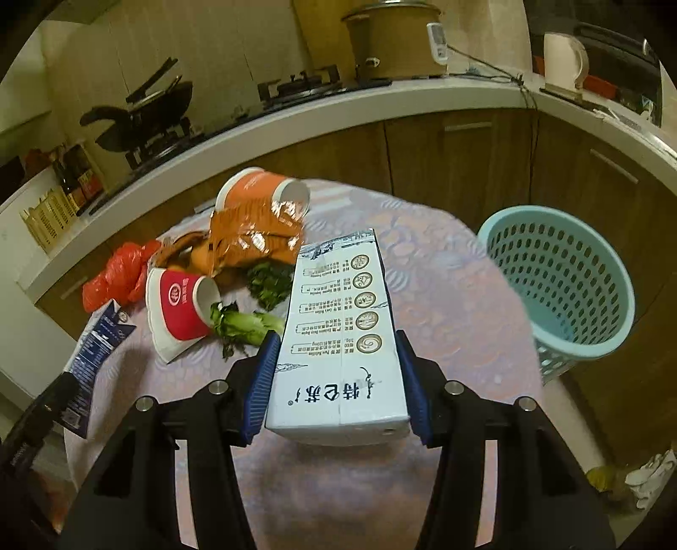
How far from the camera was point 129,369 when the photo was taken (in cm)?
20.7

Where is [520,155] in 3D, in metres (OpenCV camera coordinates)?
(0.480, -0.313, 0.507)

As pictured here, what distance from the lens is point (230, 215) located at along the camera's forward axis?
0.256m

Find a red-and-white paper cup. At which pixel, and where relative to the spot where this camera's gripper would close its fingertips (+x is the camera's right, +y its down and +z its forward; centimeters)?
(178, 313), offset (-14.3, -0.2, 7.0)

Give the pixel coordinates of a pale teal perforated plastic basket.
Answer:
(563, 284)

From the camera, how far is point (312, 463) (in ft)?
0.443

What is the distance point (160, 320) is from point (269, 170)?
0.302 m

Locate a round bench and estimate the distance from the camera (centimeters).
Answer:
(444,271), 22.2 centimeters

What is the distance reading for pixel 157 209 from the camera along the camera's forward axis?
0.370 meters

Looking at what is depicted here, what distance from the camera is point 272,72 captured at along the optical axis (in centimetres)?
68.0

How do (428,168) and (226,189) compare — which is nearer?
(226,189)

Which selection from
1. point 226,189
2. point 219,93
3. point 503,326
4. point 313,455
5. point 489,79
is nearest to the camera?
point 313,455

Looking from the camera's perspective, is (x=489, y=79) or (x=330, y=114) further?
(x=489, y=79)

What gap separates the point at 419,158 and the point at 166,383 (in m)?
0.546

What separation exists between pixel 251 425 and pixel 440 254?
0.721ft

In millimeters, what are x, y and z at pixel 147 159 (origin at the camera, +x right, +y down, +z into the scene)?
(-485, -295, 486)

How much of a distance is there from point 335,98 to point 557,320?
0.588 meters

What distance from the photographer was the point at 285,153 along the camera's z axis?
15.47 inches

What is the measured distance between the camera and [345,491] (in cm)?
11.9

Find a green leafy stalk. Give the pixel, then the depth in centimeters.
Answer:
(250, 324), 19.8 centimeters

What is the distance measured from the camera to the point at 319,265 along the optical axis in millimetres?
152
